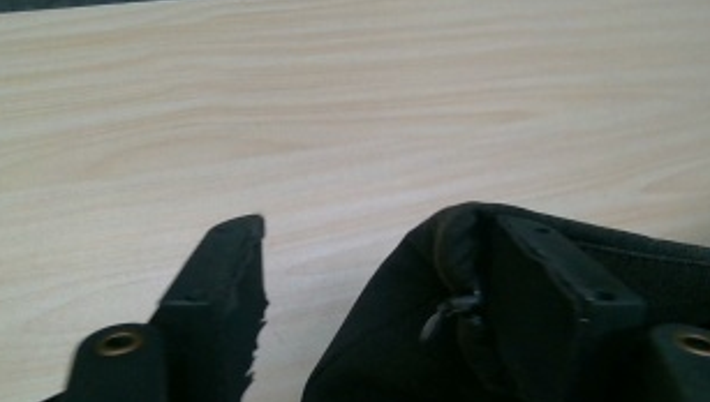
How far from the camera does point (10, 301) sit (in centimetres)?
18.3

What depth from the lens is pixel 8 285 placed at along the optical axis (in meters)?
0.187

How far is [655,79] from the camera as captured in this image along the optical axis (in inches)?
11.77

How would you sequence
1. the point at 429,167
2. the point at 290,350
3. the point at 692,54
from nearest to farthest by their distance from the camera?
the point at 290,350 → the point at 429,167 → the point at 692,54

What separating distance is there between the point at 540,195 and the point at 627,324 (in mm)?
180

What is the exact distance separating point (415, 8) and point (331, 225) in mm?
161

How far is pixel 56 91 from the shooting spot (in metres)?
0.242

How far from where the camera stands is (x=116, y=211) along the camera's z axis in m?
0.210

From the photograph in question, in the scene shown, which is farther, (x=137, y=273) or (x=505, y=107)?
(x=505, y=107)

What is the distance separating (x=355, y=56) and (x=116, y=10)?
0.134 meters

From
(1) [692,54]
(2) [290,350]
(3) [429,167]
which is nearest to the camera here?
(2) [290,350]

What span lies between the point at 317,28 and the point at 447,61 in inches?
2.94

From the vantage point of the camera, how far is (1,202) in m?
0.205

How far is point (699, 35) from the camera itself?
0.327 metres

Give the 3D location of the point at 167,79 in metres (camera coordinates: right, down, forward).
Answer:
(-0.095, -0.061, 0.254)

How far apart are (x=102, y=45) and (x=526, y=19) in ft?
0.797

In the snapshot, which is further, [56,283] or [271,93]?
[271,93]

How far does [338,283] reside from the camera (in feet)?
0.671

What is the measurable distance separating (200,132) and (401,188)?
0.099 m

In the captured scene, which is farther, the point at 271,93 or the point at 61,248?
the point at 271,93

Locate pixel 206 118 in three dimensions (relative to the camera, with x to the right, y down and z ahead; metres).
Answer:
(-0.072, -0.040, 0.243)

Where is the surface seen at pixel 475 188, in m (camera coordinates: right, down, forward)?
(0.056, -0.006, 0.240)

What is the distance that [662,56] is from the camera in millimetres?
311
